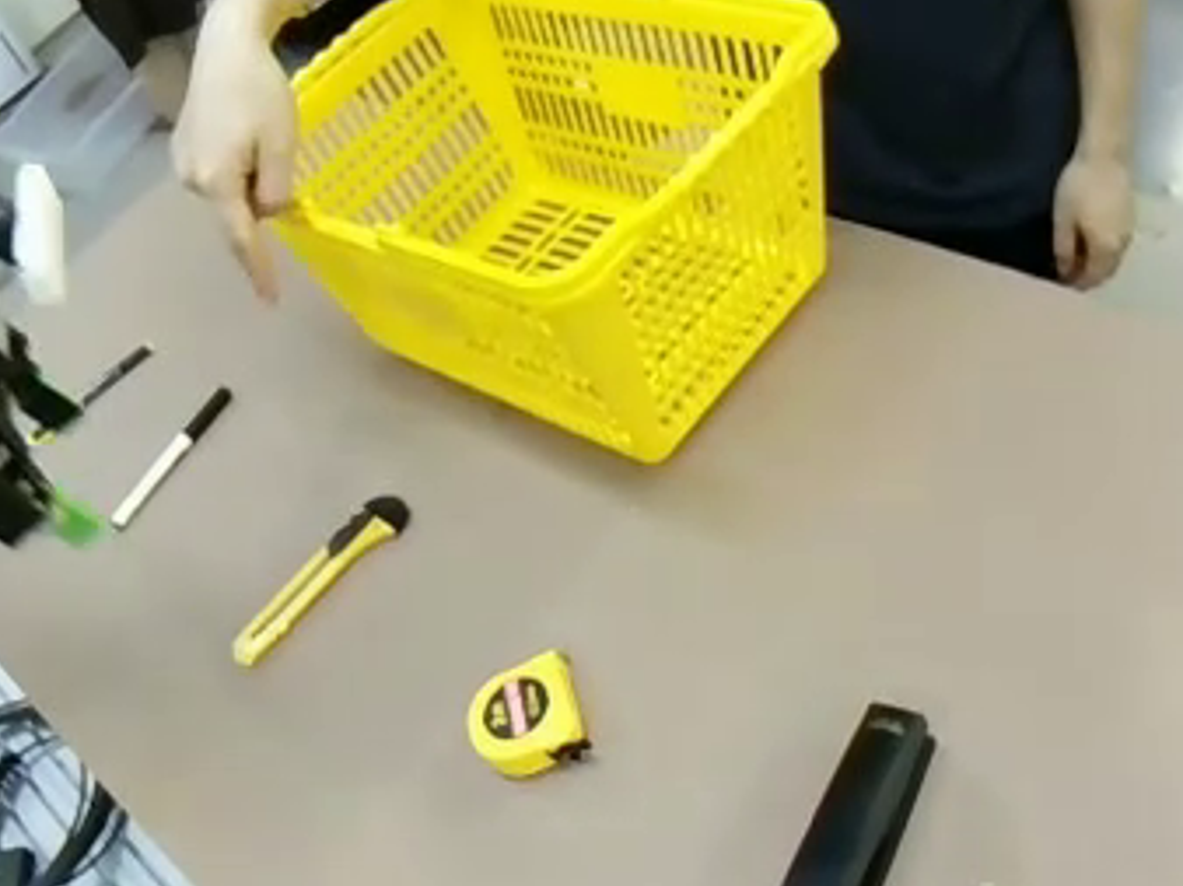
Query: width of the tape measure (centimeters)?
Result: 5.9 centimetres
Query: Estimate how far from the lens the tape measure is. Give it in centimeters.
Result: 65.7 centimetres
